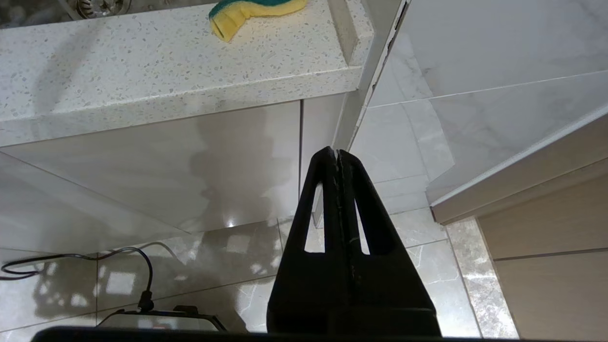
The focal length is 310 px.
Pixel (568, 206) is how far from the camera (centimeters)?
~57.0 centimeters.
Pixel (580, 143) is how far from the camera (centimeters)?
~47.7 centimeters.
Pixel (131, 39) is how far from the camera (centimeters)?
~28.2 centimeters.
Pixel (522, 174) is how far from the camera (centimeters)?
~58.7 centimeters.
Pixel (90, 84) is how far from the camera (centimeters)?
~26.6 centimeters.
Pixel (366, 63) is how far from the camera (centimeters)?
~26.7 centimeters.
